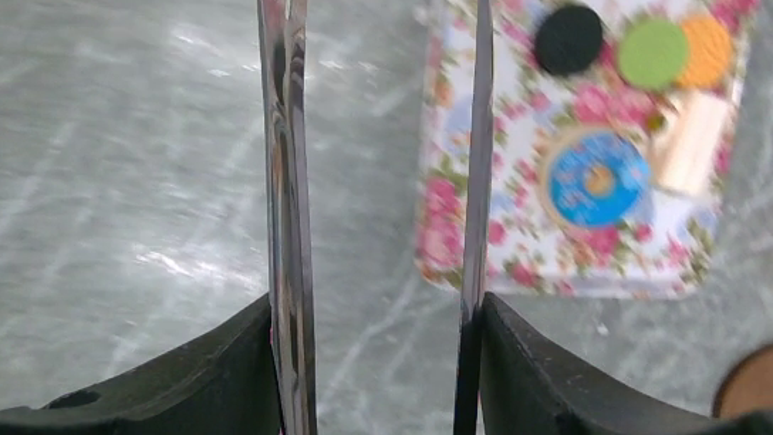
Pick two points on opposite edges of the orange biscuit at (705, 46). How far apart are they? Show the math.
Real size ≈ 4.7 cm
Opposite edges: (703, 87), (708, 15)
Size in the image = sqrt((708 - 703)^2 + (87 - 15)^2) = 72 px
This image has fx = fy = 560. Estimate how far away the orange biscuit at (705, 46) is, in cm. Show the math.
Depth = focal length * real size / size in the image = 560 * 4.7 / 72 = 36.6 cm
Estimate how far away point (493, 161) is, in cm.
37.4
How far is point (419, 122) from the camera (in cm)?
36.5
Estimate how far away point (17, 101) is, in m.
0.330
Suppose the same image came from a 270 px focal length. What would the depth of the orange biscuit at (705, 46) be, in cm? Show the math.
Depth = focal length * real size / size in the image = 270 * 4.7 / 72 = 17.6 cm
